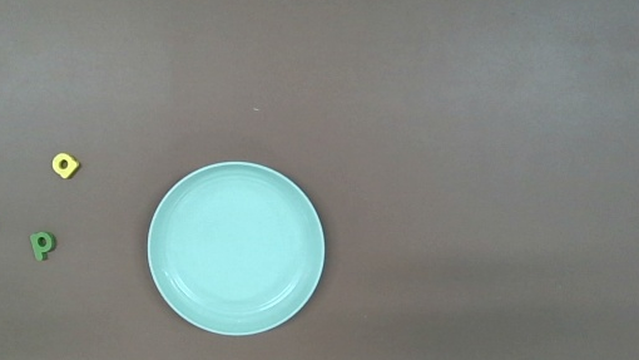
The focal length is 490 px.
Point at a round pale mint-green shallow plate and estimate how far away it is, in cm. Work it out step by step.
Pixel: (236, 236)
Opposite edges: (148, 248), (323, 248)
Size in pixels = 323 - 148 = 175 px
Real size ≈ 19.8 cm
Depth = focal length * real size / size in pixels = 490 * 19.8 / 175 = 55.4 cm
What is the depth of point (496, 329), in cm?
57.6
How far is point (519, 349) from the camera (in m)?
0.578
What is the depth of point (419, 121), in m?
0.545
